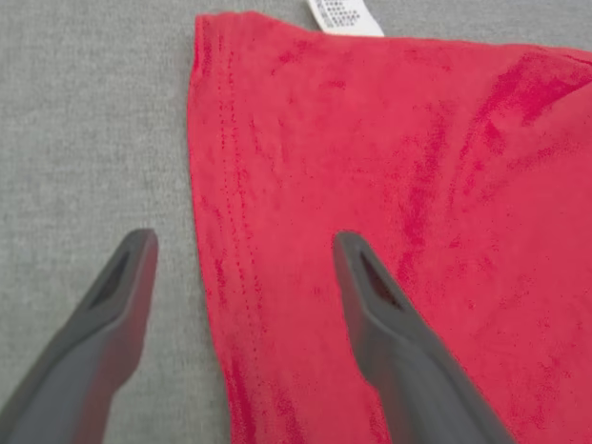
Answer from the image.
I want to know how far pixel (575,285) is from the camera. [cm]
18 cm.
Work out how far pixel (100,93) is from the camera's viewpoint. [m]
0.16 m.
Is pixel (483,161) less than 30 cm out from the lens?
Yes.
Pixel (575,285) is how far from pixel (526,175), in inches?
2 in.
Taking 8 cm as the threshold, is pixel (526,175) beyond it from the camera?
Yes.
